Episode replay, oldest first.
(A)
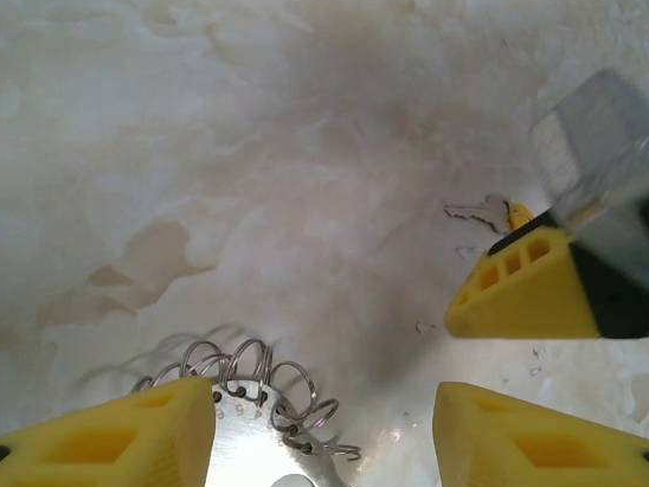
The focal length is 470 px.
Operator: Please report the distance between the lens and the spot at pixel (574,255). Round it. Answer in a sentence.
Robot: Its depth is about 17 centimeters.
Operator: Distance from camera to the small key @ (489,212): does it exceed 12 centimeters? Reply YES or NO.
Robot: YES.
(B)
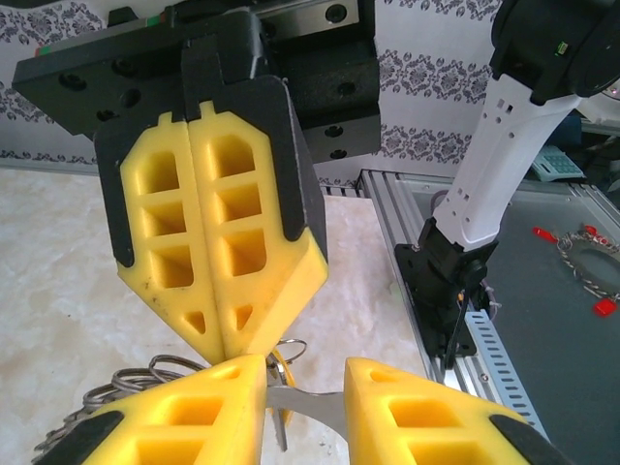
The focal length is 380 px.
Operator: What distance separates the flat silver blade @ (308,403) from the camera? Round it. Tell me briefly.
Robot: 12 centimeters, roughly.
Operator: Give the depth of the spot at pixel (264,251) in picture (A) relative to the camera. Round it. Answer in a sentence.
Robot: That's 20 centimeters.
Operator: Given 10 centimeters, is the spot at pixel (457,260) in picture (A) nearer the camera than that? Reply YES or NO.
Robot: NO.
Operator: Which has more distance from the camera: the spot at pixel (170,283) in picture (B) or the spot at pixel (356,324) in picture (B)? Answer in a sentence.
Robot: It would be the spot at pixel (356,324) in picture (B).
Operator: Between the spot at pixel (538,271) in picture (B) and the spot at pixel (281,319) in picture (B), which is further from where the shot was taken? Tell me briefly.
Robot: The spot at pixel (538,271) in picture (B).
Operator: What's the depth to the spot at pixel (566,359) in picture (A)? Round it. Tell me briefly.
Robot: 27 centimeters, roughly.
